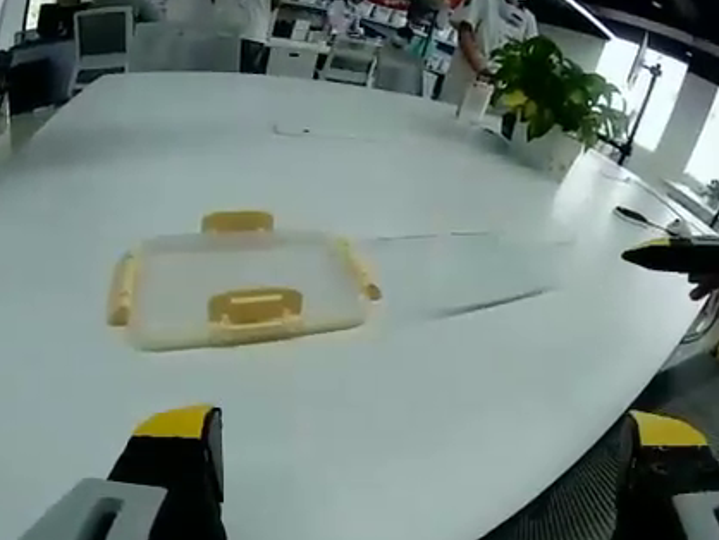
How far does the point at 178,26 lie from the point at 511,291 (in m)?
1.420

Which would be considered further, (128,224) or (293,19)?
(293,19)

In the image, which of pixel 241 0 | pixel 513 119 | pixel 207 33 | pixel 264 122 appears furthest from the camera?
pixel 241 0

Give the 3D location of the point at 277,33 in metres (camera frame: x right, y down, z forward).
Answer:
(-1.405, -3.517, 4.624)

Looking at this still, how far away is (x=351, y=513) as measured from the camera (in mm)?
153

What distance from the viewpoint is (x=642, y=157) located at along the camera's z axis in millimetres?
4105

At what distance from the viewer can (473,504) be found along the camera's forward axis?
0.164 metres

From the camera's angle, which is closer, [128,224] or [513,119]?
[128,224]

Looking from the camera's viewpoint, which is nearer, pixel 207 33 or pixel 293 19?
pixel 207 33

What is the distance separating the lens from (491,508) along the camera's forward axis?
6.37 inches

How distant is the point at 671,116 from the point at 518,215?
18.923ft

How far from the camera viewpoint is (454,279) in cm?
33.5

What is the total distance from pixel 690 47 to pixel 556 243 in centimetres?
622.5

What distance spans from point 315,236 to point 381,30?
217.41 inches

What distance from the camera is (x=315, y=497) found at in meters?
0.157

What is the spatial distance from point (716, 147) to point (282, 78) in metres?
5.753

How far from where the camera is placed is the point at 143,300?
0.759 feet

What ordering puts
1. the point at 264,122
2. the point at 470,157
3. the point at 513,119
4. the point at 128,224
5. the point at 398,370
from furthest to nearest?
the point at 513,119, the point at 470,157, the point at 264,122, the point at 128,224, the point at 398,370

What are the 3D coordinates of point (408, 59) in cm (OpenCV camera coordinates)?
(31.5, -157.4, 239.3)

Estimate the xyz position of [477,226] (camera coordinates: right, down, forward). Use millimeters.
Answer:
(147, -55, 439)

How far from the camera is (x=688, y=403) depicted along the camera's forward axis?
8.24 inches

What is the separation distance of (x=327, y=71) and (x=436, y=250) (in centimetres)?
299.1

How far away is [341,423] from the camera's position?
0.642ft
